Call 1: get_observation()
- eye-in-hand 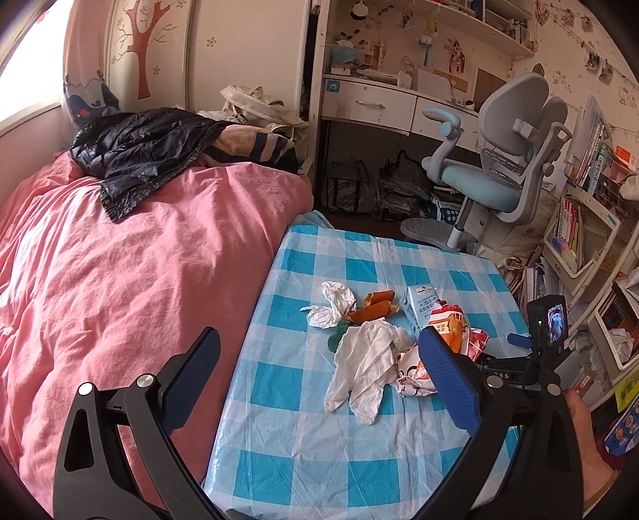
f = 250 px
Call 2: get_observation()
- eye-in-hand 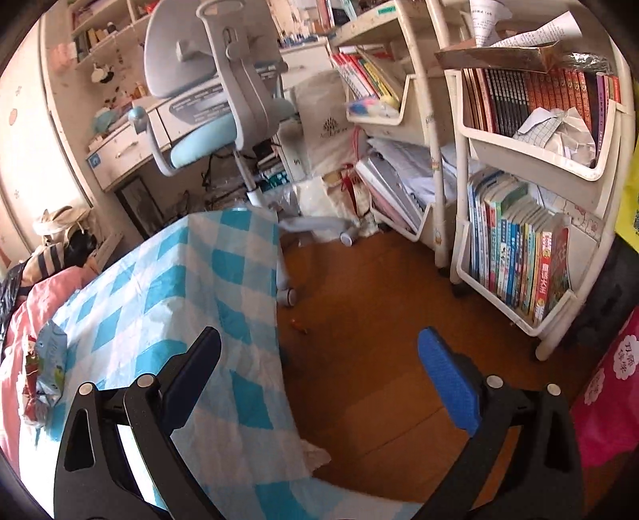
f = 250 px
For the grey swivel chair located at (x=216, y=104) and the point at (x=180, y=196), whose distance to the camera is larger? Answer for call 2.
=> The more distant is the point at (x=180, y=196).
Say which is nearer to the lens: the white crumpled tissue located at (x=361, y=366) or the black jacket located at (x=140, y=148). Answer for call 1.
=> The white crumpled tissue is nearer.
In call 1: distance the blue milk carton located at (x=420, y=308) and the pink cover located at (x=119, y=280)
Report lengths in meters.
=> About 0.425 m.
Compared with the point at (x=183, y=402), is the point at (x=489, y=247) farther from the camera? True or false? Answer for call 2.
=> True
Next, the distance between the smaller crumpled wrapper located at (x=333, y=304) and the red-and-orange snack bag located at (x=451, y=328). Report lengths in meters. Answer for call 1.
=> It comes to 0.165 m.
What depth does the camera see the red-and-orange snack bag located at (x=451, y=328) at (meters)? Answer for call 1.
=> Somewhere near 0.260 m.
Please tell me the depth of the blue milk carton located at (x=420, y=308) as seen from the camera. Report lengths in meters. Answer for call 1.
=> Estimated at 0.312 m.
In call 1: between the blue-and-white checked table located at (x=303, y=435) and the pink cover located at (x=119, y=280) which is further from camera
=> The pink cover is further away.
